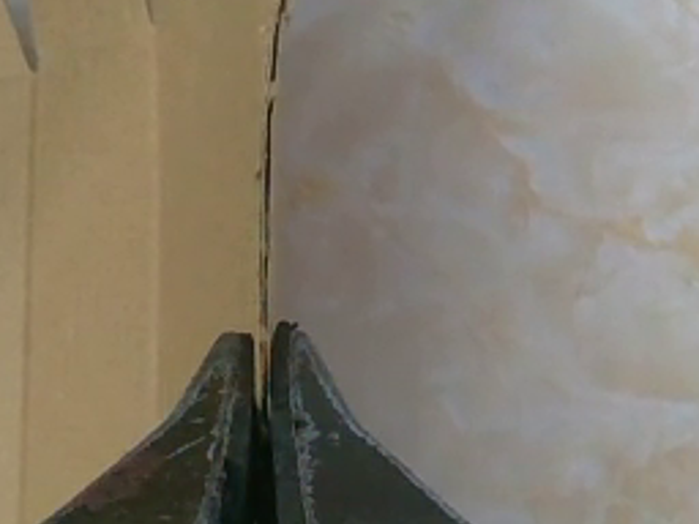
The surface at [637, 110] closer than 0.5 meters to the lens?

Yes.

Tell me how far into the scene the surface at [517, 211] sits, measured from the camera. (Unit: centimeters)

29.9 centimeters.

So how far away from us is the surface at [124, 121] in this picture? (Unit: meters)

0.270 meters.

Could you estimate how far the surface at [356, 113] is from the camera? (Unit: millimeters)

306 millimeters.

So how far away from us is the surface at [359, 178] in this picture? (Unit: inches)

11.9 inches.

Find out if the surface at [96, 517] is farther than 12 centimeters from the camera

No.

